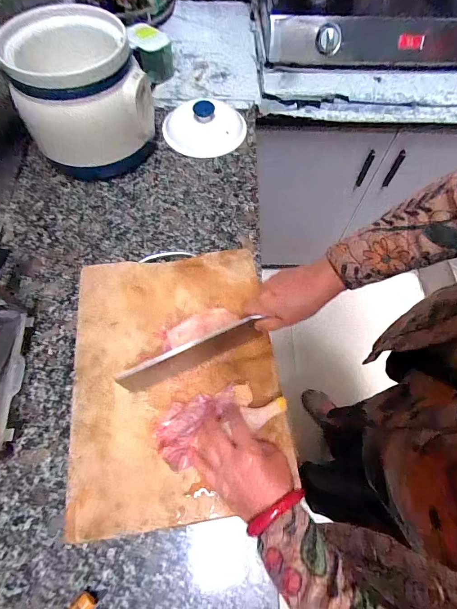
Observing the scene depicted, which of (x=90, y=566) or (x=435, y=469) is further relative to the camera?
(x=90, y=566)

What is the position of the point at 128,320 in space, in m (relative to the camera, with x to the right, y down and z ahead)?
(-0.159, 0.024, 0.514)

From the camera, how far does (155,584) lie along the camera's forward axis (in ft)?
1.27

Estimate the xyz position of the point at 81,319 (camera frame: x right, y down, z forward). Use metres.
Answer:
(-0.230, 0.023, 0.507)

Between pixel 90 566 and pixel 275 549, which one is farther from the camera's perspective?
pixel 90 566

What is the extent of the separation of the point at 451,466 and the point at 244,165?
0.63m

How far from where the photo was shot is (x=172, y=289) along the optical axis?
0.54 metres

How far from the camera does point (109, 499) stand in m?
0.41

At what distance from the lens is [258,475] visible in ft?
1.14

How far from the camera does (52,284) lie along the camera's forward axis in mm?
556

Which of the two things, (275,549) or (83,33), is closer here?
(275,549)

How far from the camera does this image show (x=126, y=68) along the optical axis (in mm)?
545

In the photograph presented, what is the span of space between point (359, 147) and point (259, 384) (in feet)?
2.49

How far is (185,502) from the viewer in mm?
409

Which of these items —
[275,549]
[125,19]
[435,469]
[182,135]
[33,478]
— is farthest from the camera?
[125,19]

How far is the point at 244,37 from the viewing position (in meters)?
0.93

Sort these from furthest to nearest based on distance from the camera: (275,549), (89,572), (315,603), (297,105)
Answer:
(297,105)
(89,572)
(275,549)
(315,603)

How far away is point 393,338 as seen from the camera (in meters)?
0.43

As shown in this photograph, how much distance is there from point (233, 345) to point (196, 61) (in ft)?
2.68

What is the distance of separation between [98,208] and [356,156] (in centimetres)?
72.3

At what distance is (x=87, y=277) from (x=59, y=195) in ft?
0.73

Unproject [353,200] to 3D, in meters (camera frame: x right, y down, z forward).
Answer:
(0.419, -0.349, 1.081)

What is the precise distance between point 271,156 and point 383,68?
0.34 metres
